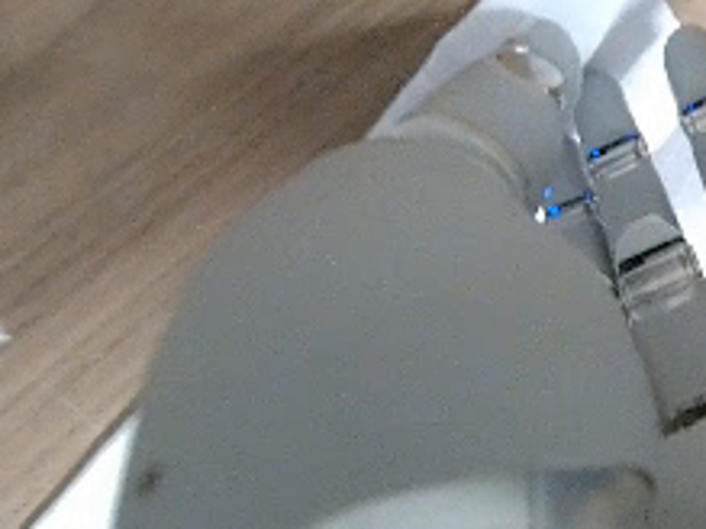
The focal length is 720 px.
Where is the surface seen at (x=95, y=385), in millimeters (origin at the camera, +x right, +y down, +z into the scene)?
(-36, 17, 131)

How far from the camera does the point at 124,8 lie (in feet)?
0.306

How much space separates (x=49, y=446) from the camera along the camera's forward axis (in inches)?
5.36

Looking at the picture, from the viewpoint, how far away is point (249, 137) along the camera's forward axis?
0.363 ft

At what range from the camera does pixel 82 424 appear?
0.445 feet

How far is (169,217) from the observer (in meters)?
0.115

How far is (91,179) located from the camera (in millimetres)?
107

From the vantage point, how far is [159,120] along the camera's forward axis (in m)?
0.104

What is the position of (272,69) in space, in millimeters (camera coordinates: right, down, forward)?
(-9, -24, 105)

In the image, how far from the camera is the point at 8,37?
0.092 meters

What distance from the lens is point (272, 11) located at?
9.9 cm

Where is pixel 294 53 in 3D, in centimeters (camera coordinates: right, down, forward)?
(-0.7, -2.6, 10.4)
